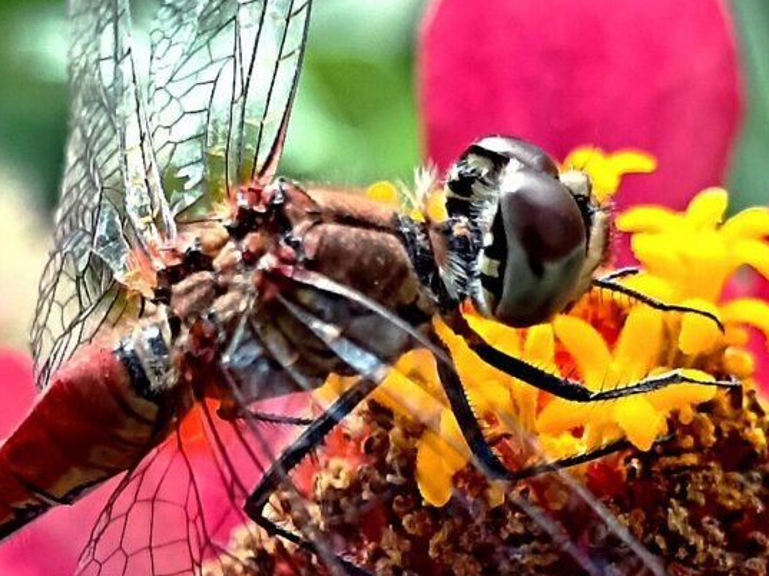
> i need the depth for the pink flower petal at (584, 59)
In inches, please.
4.4 in
